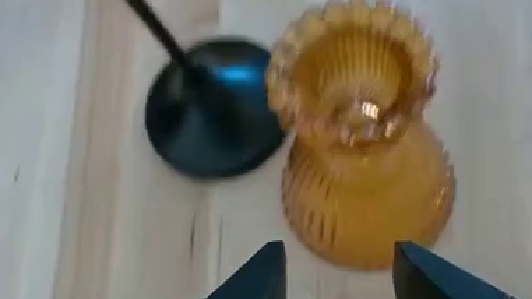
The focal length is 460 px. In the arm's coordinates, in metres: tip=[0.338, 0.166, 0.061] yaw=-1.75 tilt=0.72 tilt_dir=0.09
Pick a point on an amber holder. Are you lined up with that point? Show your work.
Amber holder: pixel (365, 137)
Going straight down, the gripper lands at: (376, 296)
Gap right in the image ≈ 0.006 m (measured parallel to the ground, though from here the point appears left of the landing spot)
Gap up in the image ≈ 0.027 m
Image right, in the arm's axes = (cos(yaw), sin(yaw)) = (cos(-1.75), sin(-1.75)) = (-0.178, -0.984)
Image up, in the arm's axes = (-sin(yaw), cos(yaw)) = (0.984, -0.178)
Move = gap right × image right + gap up × image up = 0.006 × (-0.178, -0.984) + 0.027 × (0.984, -0.178) = (0.025, -0.011) m
New position = tip + move = (0.338, 0.166) + (0.025, -0.011) = (0.363, 0.155) m
Distance to move = √(0.025² + (-0.011)²) = 0.027 m
Lined up (within 0.02 m)? 0.027 ≥ 0.02, so no
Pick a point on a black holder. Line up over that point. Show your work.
Black holder: pixel (212, 123)
Going straight down, the gripper lands at: (376, 296)
Gap right in the image ≈ -0.063 m
Gap up in the image ≈ 0.071 m
Image right, in the arm's axes = (cos(yaw), sin(yaw)) = (cos(-1.75), sin(-1.75)) = (-0.178, -0.984)
Image up, in the arm's axes = (-sin(yaw), cos(yaw)) = (0.984, -0.178)
Move = gap right × image right + gap up × image up = -0.063 × (-0.178, -0.984) + 0.071 × (0.984, -0.178) = (0.081, 0.049) m
New position = tip + move = (0.338, 0.166) + (0.081, 0.049) = (0.419, 0.215) m
Distance to move = √(0.081² + 0.049²) = 0.095 m
Lined up before moving (within 0.02 m)? 0.095 ≥ 0.02, so no
